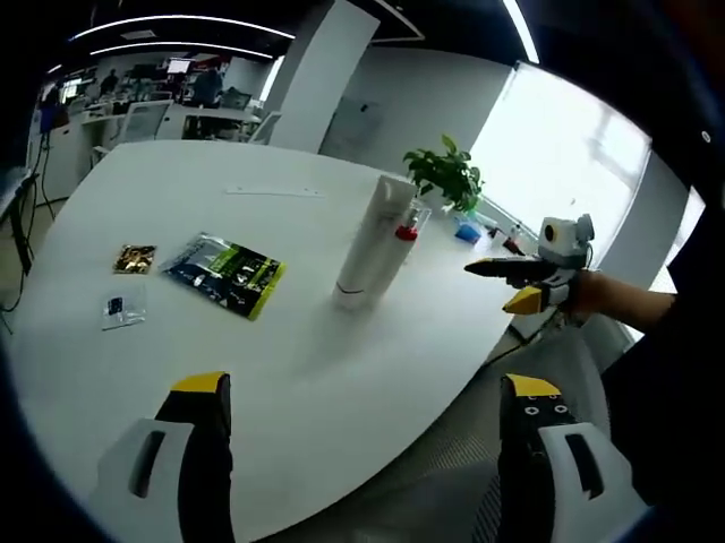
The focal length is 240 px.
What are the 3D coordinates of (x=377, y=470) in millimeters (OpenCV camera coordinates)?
(10, 184, 166)

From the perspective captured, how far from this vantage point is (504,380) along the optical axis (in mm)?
102

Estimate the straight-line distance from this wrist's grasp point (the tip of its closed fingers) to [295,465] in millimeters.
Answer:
129

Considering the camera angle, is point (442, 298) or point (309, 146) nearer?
point (442, 298)

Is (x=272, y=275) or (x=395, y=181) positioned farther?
(x=272, y=275)

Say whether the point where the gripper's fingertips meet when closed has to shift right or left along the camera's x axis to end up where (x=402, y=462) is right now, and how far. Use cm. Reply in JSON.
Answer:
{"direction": "right", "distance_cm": 3.9}

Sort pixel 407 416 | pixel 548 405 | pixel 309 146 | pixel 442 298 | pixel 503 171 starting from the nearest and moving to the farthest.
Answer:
pixel 548 405 → pixel 407 416 → pixel 442 298 → pixel 503 171 → pixel 309 146

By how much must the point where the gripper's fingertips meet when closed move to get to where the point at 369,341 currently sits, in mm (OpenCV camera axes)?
(6, 39, 177)

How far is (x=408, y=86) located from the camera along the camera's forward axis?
7.978ft

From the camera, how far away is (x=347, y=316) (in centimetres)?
32.2

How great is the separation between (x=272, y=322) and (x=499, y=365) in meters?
0.339

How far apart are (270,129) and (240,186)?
1.629 metres

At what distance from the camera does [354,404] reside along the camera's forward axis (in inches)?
8.65

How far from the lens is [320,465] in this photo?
0.154m

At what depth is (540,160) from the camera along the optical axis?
1718 millimetres

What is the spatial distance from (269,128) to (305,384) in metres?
2.058

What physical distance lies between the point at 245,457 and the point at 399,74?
3.742 meters

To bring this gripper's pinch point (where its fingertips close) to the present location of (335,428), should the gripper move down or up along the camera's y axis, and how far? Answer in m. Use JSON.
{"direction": "down", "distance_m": 0.098}

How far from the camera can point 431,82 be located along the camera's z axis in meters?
2.228

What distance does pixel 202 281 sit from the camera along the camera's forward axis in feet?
0.826

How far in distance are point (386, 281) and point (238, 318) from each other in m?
0.203

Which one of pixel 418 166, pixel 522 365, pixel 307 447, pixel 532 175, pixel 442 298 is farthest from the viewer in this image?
pixel 532 175

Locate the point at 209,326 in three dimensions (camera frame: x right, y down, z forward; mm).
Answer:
(-172, 60, 215)

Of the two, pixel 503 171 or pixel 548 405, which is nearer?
pixel 548 405

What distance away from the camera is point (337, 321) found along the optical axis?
12.04 inches

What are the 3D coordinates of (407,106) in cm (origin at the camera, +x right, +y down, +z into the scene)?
(51.5, -211.8, 252.6)

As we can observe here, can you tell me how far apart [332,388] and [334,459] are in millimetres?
78
